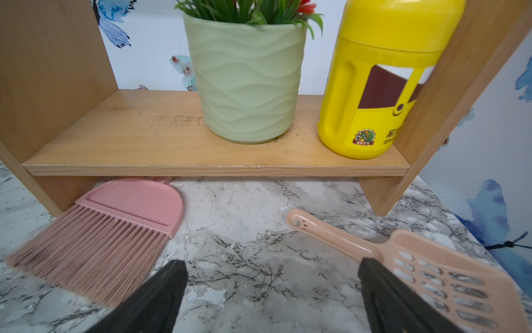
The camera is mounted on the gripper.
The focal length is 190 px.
Figure out whether the peach slotted plastic scoop near (331, 230) lies left or right of the hand.
Right.
what's the forward distance to the peach slotted plastic scoop near (331, 230) from the fingertips along the tool axis
7.9 cm.
